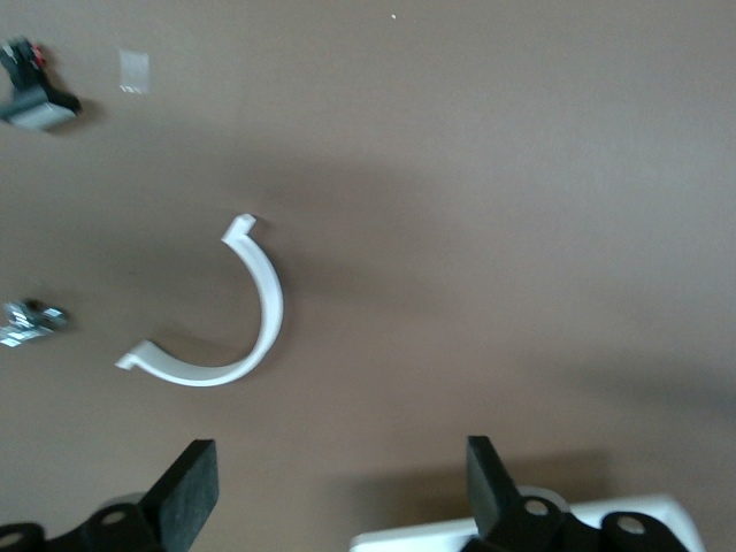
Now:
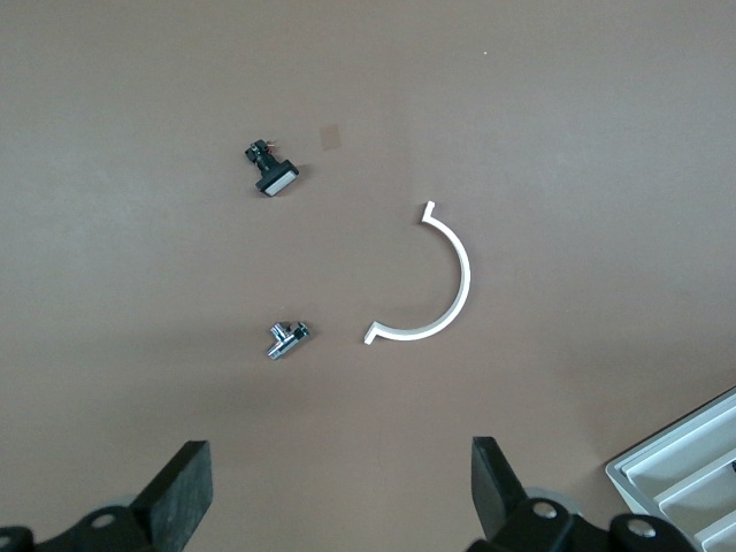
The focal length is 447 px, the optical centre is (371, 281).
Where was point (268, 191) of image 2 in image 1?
[19, 122]
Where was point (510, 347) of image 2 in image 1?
[310, 427]
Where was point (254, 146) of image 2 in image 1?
[10, 49]
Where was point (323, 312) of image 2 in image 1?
[87, 305]
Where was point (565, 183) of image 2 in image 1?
[448, 250]
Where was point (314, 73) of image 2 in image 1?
out of view
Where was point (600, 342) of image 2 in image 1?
[426, 460]
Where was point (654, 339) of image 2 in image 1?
hidden
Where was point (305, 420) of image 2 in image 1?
[46, 420]
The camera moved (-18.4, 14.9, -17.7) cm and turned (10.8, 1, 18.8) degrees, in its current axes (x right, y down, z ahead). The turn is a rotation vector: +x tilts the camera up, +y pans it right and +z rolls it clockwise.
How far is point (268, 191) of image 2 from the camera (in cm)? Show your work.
Same point in image 1: (19, 122)
Lens distortion: small
Corrected for the turn = (19, 122) rotated by (-10.8, -1, -18.8) degrees = (-4, 329)
Shift in x = -4 - 268 = -272 px
Pixels from centre = -4 - 371 = -375 px
Depth = (focal length · move right - pixels from centre · move ahead) / shift = (447 · (-18.4) - (-375) · (-17.7)) / (-272) = (-8224.8 - 6637.5) / (-272) = -14862.3 / (-272) = 54.6 cm
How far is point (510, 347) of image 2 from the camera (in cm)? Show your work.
Same point in image 1: (310, 427)
Lens distortion: small
Corrected for the turn = (310, 427) rotated by (-10.8, -1, -18.8) degrees = (366, 541)
Shift in y = 541 - 347 = 194 px
Pixels from centre = 541 - 281 = 260 px
Depth = (focal length · move down - pixels from centre · move ahead) / shift = (447 · 14.9 - 260 · (-17.7)) / 194 = (6660.3 - (-4602)) / 194 = 11262.3 / 194 = 58.1 cm
